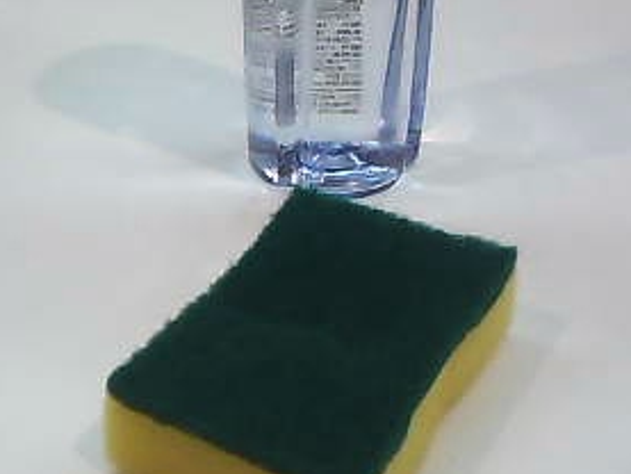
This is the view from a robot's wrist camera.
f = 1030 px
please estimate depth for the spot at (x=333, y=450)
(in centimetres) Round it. 23 cm
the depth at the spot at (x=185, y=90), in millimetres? 430 mm
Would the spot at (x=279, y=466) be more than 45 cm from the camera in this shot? no
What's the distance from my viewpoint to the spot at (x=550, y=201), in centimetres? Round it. 36 cm
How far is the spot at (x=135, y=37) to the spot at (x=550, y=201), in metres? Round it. 0.21 m
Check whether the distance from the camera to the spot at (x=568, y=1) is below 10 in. no
